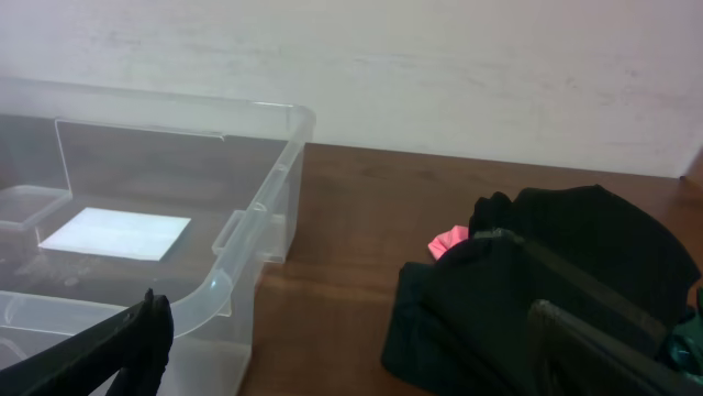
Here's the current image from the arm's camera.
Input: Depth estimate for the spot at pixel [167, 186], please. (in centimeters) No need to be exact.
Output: ~40 cm
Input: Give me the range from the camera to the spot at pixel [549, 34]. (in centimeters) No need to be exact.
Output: ~52 cm
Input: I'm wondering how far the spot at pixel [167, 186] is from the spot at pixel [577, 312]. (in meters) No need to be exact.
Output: ~0.40 m
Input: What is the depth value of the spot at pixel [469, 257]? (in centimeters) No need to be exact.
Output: ~24 cm
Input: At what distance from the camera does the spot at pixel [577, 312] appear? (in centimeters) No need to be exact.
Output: ~21 cm
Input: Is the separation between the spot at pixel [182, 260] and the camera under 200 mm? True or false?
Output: false
